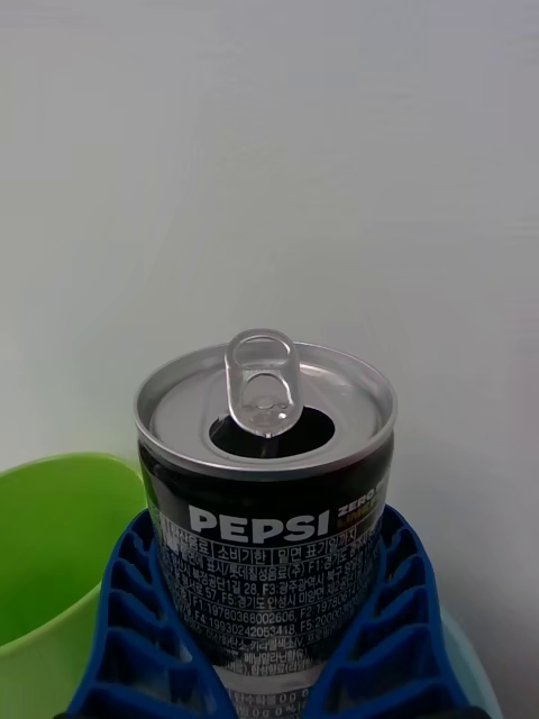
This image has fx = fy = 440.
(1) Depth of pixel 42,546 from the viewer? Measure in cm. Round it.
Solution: Approximately 35 cm.
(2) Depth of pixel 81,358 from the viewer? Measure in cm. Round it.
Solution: Approximately 33 cm.
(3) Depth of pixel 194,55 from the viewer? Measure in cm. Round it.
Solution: Approximately 19 cm.
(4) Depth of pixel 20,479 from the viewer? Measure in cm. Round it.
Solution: Approximately 34 cm.
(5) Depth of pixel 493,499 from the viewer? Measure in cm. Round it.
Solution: Approximately 20 cm.
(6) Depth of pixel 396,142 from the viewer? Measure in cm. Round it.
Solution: Approximately 17 cm.
